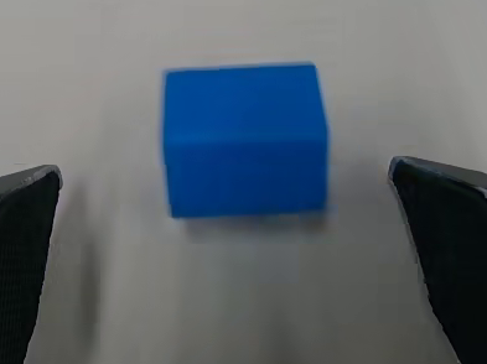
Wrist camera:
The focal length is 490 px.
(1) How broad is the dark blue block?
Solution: 1.2 inches
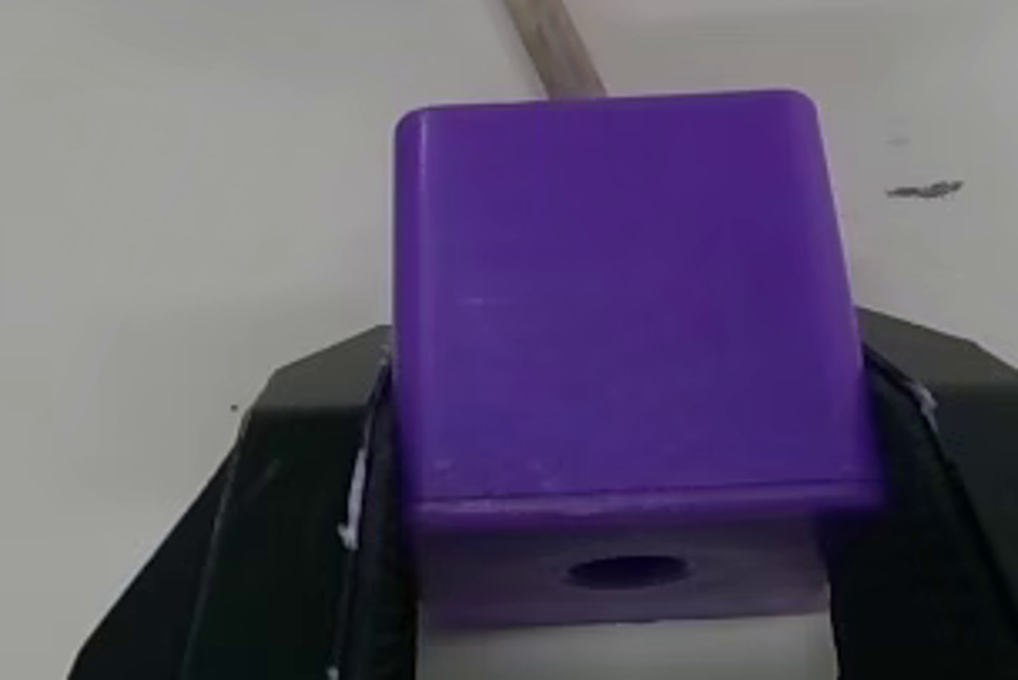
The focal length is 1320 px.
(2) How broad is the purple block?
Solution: 1.1 inches
